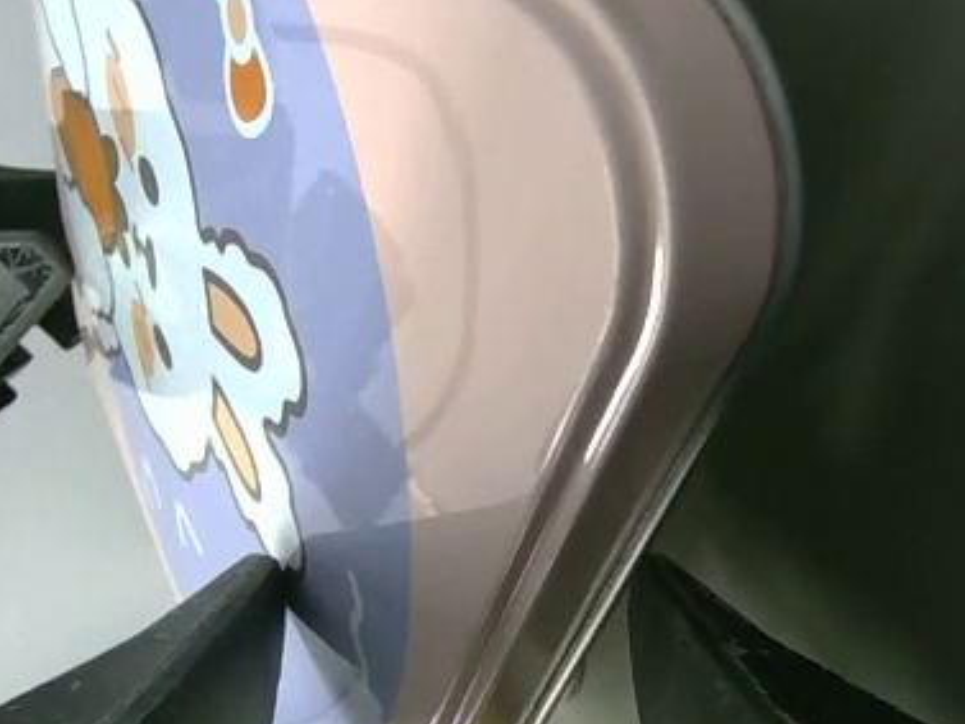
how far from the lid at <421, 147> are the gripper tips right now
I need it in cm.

roughly 7.8 centimetres

